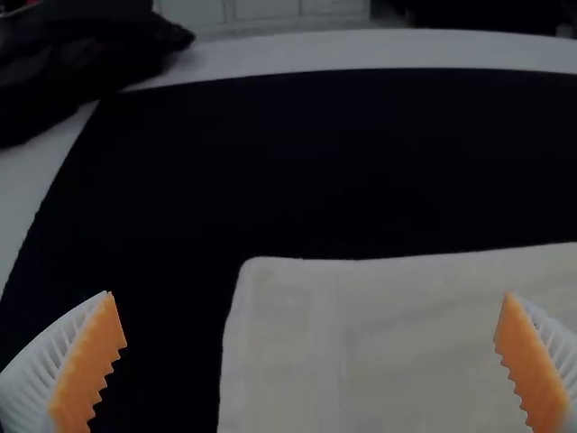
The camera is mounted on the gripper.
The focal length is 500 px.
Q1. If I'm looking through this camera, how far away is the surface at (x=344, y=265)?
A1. About 419 mm.

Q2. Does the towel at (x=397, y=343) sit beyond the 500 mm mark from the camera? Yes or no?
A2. No.

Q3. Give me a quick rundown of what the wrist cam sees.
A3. A pale cloth lies on a large black surface, which sits on a white table. Two orange gripper fingertips with white ribbed backs show at the left and right edges. The scene is dim, with a dark bundled item at the top left.

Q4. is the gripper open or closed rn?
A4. Open

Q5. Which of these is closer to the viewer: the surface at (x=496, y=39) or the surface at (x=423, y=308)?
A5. The surface at (x=423, y=308).

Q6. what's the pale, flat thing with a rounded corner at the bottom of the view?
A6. A cloth, likely a towel

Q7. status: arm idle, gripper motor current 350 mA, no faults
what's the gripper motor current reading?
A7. 350 mA

